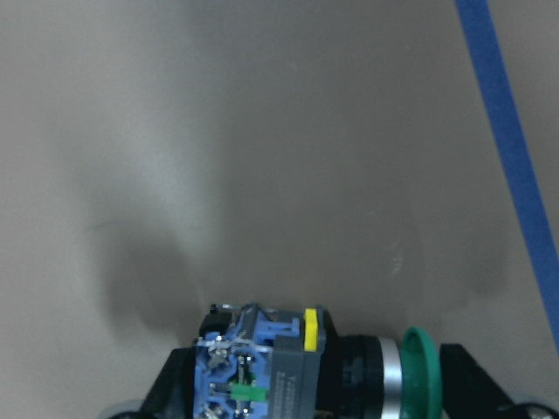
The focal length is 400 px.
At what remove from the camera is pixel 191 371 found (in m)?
0.140

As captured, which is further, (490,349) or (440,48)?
(490,349)

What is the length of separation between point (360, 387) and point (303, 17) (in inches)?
4.85

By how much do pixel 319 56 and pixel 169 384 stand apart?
115 millimetres

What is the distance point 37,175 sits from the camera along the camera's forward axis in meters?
0.144

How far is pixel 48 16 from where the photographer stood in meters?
0.133

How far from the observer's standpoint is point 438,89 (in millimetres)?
139

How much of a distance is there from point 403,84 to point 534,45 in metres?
0.046

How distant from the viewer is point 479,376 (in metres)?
0.120

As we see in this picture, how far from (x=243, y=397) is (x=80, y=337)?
7.2 cm

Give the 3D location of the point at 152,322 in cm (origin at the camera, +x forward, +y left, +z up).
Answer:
(15.5, 5.0, -4.3)

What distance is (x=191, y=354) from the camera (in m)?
0.141

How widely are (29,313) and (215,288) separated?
7.2 cm

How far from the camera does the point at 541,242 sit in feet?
0.494

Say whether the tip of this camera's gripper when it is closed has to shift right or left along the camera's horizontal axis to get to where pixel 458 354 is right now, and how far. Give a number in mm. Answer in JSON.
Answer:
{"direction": "right", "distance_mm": 46}

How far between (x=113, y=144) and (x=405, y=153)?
0.103 m

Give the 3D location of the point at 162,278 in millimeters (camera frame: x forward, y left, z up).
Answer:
(152, 45, -25)

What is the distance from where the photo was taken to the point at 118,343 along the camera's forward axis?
0.157 metres

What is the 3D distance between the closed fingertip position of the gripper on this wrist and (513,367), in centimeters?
8.0

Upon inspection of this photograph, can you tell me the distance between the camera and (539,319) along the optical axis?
0.515 feet

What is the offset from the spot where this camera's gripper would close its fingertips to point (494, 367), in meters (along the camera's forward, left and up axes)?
(0.001, -0.072, -0.005)

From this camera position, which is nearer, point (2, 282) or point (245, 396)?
point (245, 396)

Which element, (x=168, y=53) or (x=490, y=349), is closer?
(x=168, y=53)

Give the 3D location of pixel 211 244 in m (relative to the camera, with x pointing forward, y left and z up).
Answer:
(0.149, 0.026, -0.012)
